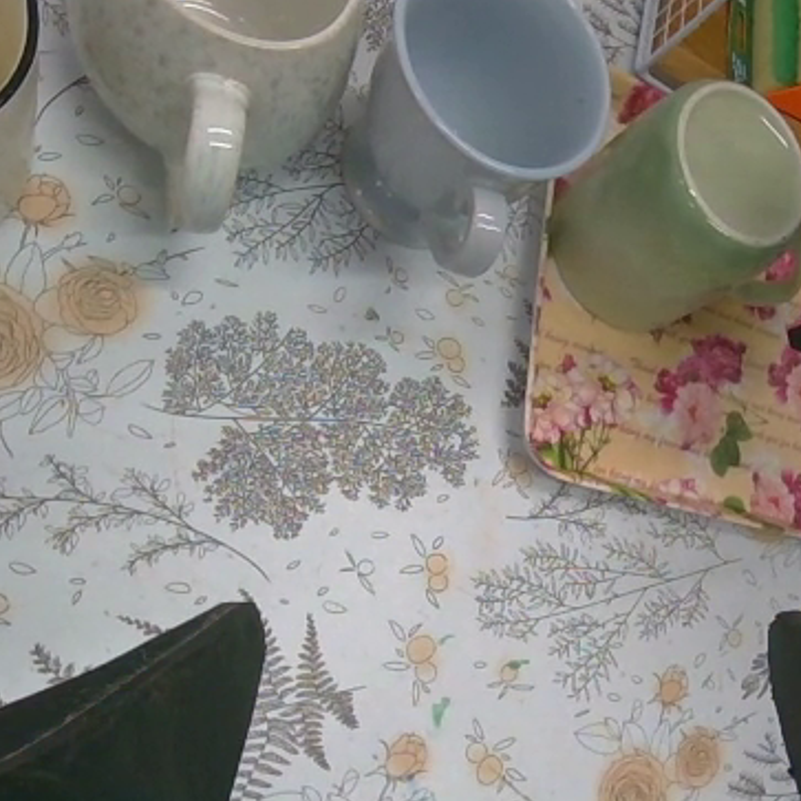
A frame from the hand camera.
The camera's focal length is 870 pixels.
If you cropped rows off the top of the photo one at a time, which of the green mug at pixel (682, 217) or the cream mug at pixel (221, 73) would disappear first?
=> The cream mug.
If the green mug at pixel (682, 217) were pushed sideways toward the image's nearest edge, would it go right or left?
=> Right.
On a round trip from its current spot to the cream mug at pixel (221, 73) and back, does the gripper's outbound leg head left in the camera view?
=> Yes.
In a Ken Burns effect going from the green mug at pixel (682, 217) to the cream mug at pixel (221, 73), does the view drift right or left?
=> Left.
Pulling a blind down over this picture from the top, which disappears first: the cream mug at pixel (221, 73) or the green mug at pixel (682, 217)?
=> The cream mug.
